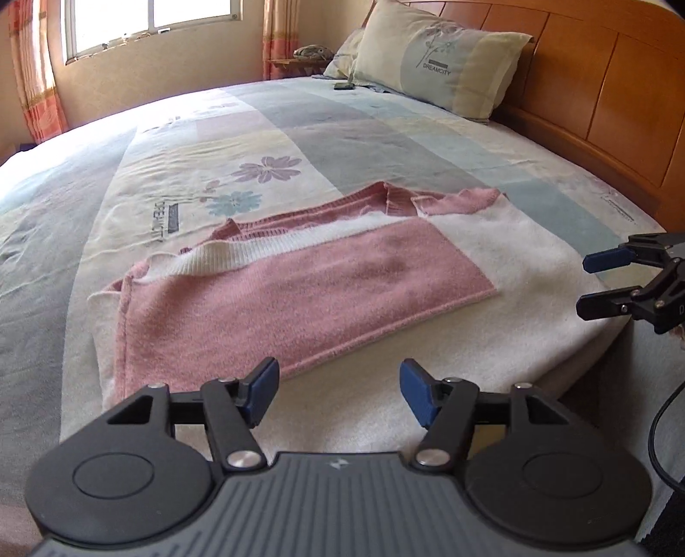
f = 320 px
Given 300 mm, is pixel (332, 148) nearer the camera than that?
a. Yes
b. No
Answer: b
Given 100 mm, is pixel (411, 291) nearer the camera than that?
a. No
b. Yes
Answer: a
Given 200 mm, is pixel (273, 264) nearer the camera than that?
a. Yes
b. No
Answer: b
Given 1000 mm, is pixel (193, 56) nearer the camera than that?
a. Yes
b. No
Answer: b
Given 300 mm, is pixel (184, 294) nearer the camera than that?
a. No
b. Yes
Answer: b
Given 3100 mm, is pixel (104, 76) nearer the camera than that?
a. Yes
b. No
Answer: a
